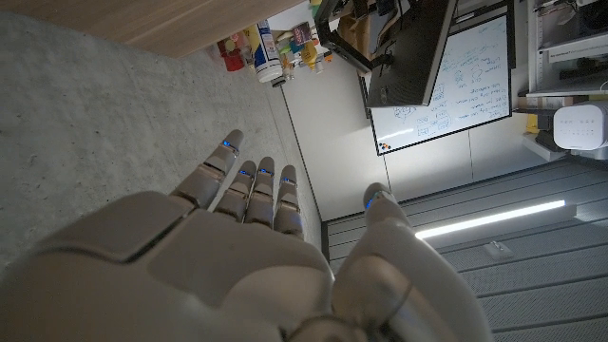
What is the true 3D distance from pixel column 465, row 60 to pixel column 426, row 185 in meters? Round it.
1.2

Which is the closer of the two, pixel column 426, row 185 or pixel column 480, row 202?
pixel column 480, row 202

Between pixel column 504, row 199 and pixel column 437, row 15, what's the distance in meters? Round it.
2.1

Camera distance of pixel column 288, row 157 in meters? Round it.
1.7

